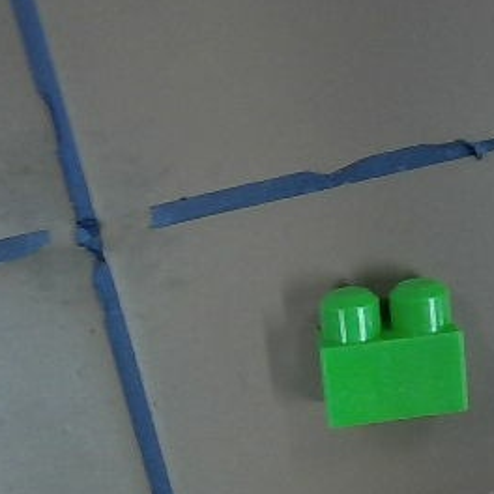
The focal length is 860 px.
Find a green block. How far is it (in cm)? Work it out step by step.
Position in the image: (397, 365)
Opposite edges: (320, 359), (463, 343)
Size in pixels = √((463 - 320)² + (359 - 343)²) = 144 px
Actual size ≈ 6.2 cm
Distance = focal length × actual size / size in pixels = 860 × 6.2 / 144 = 37.0 cm
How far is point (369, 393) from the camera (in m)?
0.38
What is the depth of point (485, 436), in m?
0.42
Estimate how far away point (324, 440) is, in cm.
41.7
